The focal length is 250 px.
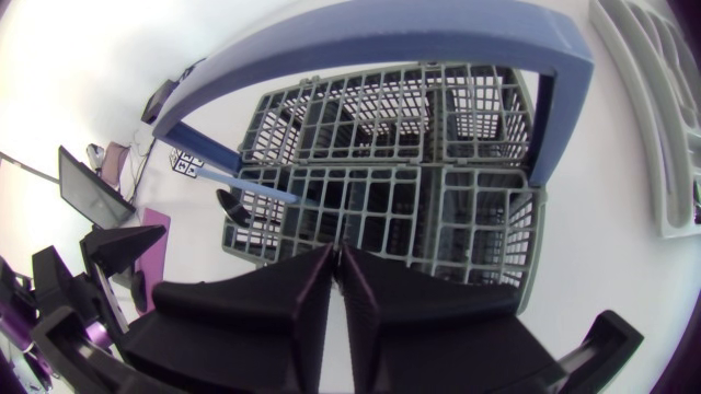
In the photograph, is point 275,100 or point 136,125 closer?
point 275,100

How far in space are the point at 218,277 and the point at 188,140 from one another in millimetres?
287

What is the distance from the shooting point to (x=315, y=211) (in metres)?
0.156

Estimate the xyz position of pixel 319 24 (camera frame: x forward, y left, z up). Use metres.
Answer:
(0.045, 0.004, 0.034)

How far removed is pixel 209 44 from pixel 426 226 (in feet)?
2.858

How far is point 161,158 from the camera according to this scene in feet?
2.069

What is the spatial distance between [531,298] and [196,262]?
501 mm

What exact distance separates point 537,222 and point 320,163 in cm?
13.1

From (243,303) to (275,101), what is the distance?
202 millimetres

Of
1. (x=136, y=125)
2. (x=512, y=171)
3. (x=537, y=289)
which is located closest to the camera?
(x=512, y=171)

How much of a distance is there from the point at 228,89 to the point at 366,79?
123mm

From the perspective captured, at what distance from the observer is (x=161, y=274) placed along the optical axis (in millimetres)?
456

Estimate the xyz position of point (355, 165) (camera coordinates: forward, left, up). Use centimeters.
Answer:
(14.5, -0.9, 1.1)

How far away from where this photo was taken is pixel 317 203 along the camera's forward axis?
0.517 ft

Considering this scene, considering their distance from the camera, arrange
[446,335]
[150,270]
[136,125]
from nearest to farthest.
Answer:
[446,335] → [150,270] → [136,125]

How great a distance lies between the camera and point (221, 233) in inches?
14.69

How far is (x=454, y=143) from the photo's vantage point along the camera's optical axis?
12.1 centimetres

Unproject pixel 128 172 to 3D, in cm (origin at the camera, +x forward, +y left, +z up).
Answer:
(87.7, 101.8, 5.8)

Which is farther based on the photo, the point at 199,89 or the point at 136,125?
the point at 136,125

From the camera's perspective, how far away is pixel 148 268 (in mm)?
503

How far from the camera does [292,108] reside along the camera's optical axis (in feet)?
0.638

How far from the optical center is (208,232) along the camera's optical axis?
1.287ft

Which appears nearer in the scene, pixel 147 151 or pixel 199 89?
pixel 199 89
